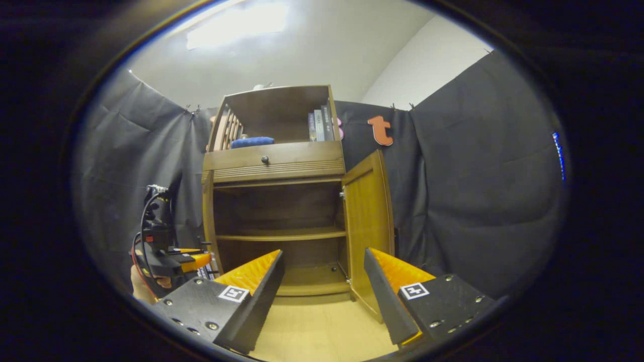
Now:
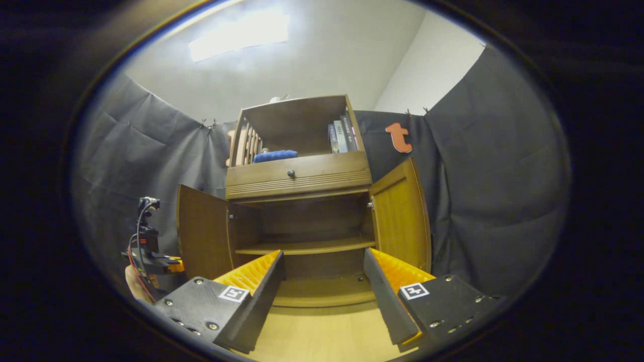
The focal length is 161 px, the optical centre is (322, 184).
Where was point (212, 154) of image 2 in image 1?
[193, 139]
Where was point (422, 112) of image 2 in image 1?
[408, 108]
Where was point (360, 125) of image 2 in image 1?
[341, 115]
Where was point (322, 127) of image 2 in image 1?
[302, 116]
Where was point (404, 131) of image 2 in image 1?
[387, 125]
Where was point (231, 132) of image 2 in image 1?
[213, 118]
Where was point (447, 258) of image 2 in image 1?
[422, 253]
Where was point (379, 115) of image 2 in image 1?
[362, 107]
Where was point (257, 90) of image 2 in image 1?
[244, 77]
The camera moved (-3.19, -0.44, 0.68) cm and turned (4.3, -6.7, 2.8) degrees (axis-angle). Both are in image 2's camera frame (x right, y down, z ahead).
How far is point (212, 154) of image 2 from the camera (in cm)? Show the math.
Same point in image 1: (193, 139)
Lens distortion: too large to triangulate
Estimated depth ~ 94.3 cm
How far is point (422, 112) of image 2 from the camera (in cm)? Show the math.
Same point in image 1: (408, 108)
Lens distortion: too large to triangulate
Estimated depth ~ 121.3 cm
